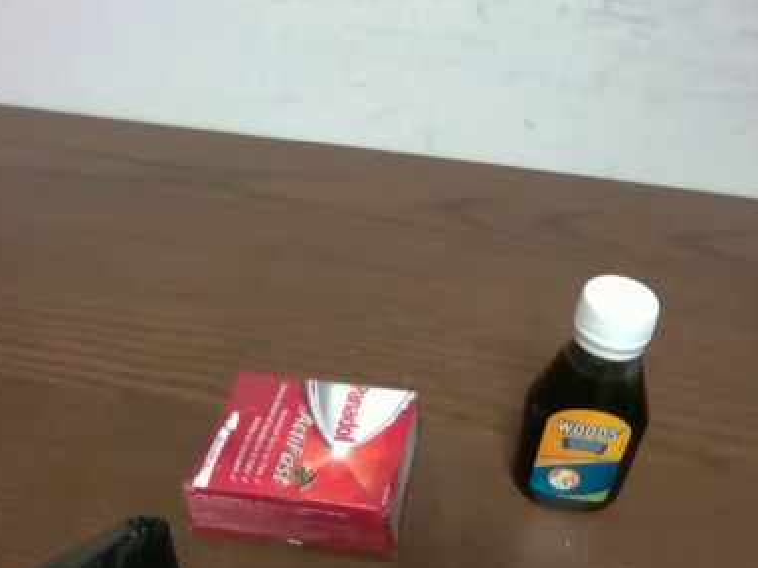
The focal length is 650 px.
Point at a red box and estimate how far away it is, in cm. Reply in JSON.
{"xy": [299, 475], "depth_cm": 26.1}
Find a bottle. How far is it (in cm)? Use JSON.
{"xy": [586, 416], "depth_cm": 26.2}
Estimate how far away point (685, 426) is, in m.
0.353
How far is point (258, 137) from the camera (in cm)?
60.8
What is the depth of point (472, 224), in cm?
51.0
